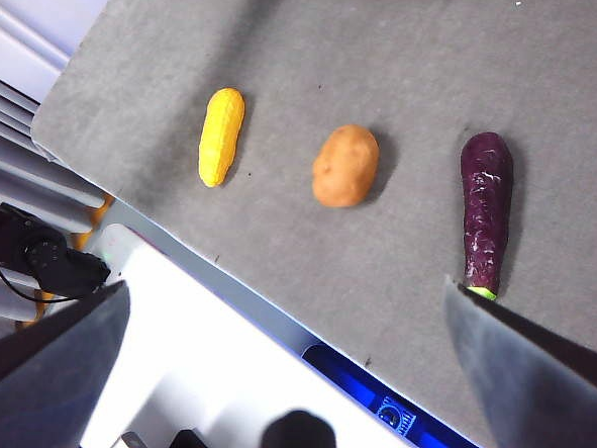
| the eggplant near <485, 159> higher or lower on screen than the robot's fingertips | higher |
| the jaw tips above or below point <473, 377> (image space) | above |
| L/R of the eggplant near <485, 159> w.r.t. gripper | right |
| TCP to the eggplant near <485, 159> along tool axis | 274 mm |
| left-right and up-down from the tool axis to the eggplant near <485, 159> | right by 170 mm / down by 37 mm |
